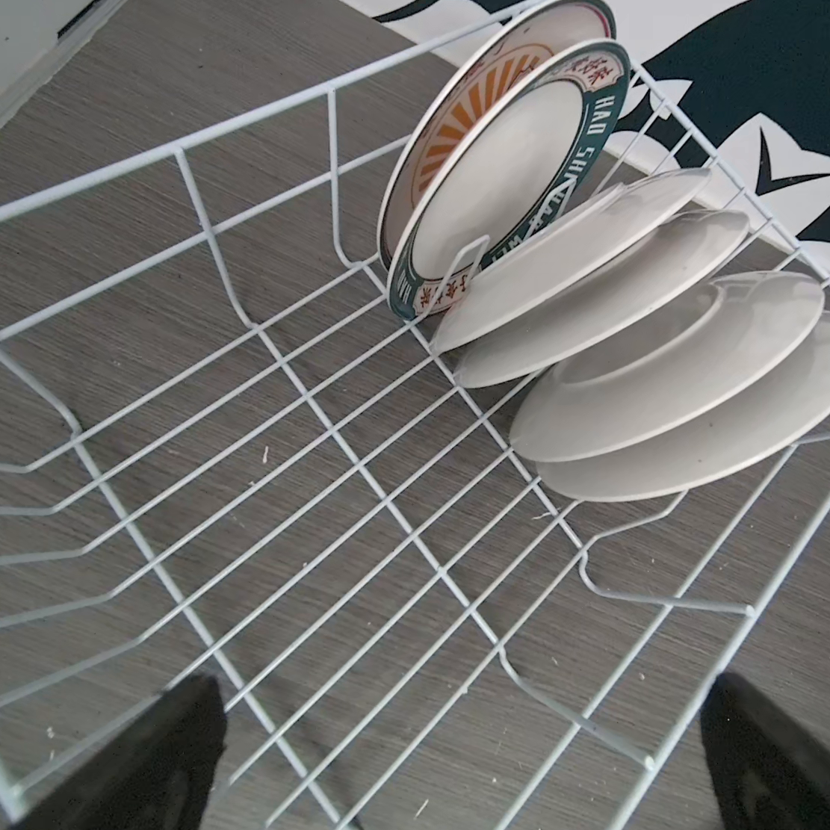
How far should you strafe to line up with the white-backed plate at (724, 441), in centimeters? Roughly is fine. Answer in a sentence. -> The left/right displacement of the white-backed plate at (724, 441) relative to the tool tip is 12 cm right.
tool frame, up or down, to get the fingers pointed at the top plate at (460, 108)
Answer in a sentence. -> To aim directly at the top plate at (460, 108), the end effector must shift, in its own frame, up.
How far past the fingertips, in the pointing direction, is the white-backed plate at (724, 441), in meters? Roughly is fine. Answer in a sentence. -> The white-backed plate at (724, 441) lies ahead of the gripper tips, along the gripper axis, by 0.13 m.
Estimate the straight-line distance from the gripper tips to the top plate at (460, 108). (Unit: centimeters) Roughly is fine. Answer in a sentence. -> From the end effector fingertips to the top plate at (460, 108) it is 24 cm.
